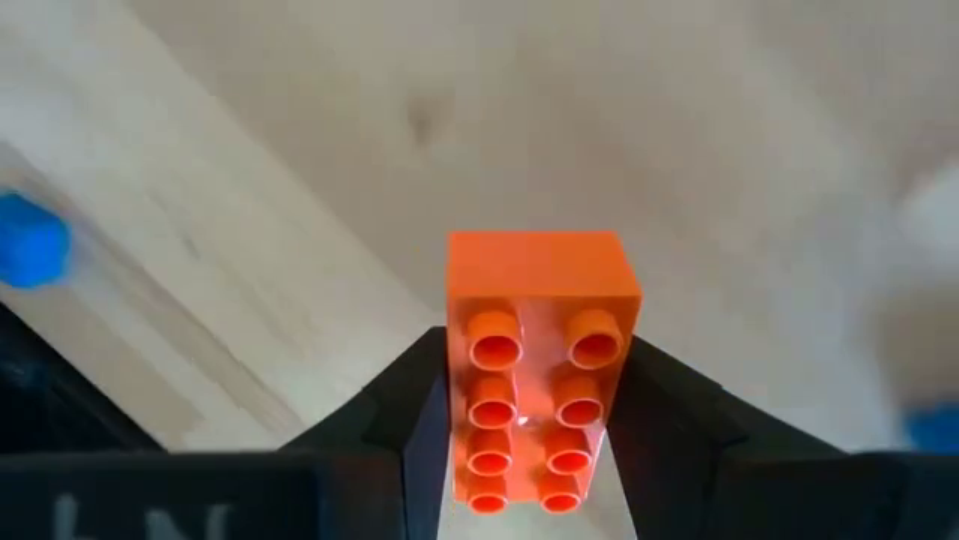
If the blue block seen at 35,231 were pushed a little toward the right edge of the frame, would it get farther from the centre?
No.
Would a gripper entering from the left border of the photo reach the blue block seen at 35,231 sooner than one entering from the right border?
Yes.
